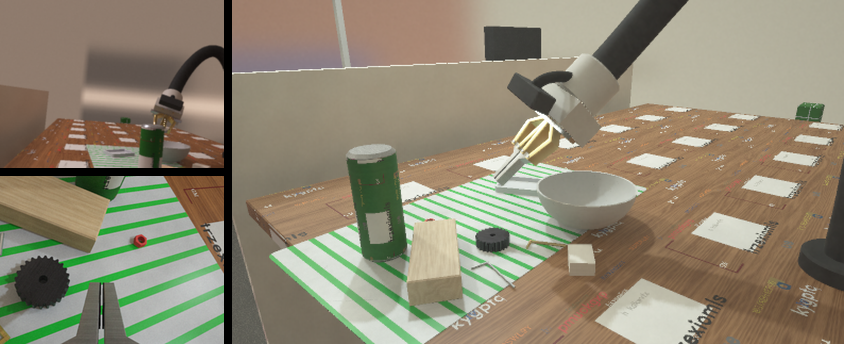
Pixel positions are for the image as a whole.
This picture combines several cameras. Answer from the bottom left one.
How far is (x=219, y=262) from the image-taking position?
0.821 feet

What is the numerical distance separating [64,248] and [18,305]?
0.065m

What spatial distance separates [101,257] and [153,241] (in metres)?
0.068

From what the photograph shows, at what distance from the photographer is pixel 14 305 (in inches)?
6.28

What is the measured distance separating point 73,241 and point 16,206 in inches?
2.27

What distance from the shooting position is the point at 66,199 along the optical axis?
183 mm

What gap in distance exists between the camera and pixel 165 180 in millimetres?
284

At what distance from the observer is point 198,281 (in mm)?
227

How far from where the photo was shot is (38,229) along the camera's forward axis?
0.598 ft

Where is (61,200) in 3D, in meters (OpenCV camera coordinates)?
(-0.047, -0.056, 0.180)

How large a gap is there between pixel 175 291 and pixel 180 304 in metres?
0.014

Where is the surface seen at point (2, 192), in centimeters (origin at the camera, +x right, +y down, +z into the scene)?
(-9.5, -5.8, 16.5)

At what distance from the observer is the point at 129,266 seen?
0.682 ft

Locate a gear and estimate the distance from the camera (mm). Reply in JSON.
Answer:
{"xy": [38, 289], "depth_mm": 157}

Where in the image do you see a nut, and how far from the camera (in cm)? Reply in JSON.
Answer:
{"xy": [142, 239], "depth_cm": 22.4}

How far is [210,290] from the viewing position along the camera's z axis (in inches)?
8.95

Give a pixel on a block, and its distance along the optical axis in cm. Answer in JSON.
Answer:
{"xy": [28, 198], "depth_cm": 17.1}
